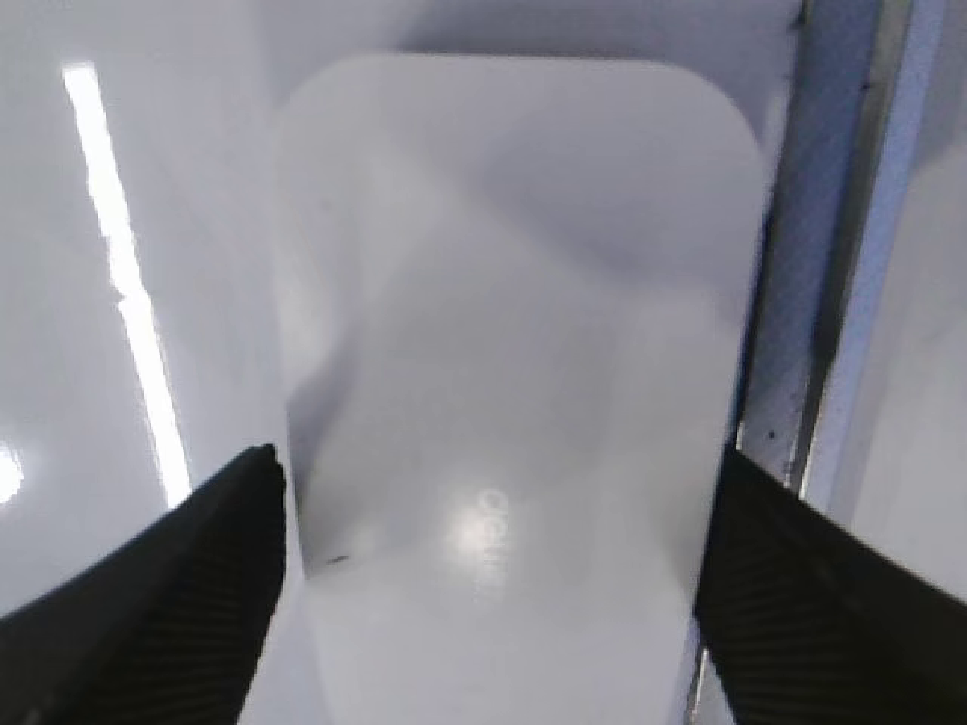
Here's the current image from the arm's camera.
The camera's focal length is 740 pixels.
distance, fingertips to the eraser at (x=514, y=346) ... 1.3 in
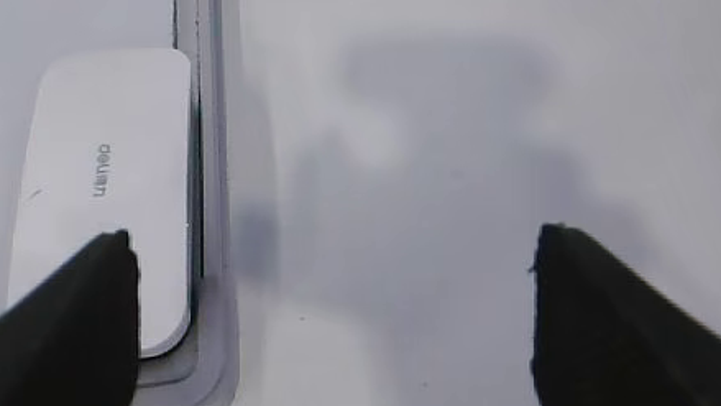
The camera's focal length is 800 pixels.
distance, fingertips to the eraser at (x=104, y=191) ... 7.6 in
